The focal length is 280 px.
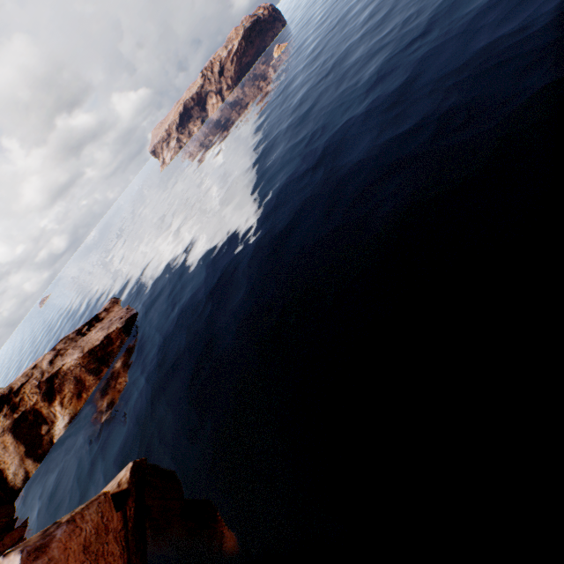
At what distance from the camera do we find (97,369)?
141 ft

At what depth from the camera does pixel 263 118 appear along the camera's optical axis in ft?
210

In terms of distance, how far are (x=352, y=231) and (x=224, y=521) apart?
68.7 feet

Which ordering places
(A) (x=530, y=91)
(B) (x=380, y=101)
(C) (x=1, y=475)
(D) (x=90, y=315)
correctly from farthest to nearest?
(D) (x=90, y=315), (C) (x=1, y=475), (B) (x=380, y=101), (A) (x=530, y=91)

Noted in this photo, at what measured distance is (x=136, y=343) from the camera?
1628 inches

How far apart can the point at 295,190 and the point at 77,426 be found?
43.3 meters

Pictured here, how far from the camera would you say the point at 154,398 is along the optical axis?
95.7 ft

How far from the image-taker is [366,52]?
139 ft

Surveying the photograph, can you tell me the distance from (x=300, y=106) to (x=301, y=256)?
38.4 m

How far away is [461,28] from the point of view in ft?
92.1

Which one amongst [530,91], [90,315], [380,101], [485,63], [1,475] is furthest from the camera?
[90,315]

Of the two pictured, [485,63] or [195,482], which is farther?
[485,63]

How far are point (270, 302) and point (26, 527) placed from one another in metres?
40.0

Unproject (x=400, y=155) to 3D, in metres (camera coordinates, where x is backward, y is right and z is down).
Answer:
(-23.58, 9.91, -10.57)

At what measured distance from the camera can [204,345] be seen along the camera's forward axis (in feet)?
93.1

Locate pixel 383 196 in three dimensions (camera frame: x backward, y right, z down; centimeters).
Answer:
(-2225, 803, -671)

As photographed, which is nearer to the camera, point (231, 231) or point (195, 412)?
point (195, 412)

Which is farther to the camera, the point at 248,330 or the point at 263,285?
the point at 263,285

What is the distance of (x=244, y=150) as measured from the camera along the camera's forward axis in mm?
60062

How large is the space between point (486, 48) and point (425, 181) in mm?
14731

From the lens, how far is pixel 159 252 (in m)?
62.1

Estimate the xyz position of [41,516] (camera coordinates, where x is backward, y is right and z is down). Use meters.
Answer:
(-31.70, -27.00, 26.40)

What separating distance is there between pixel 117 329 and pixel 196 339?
22.9 metres
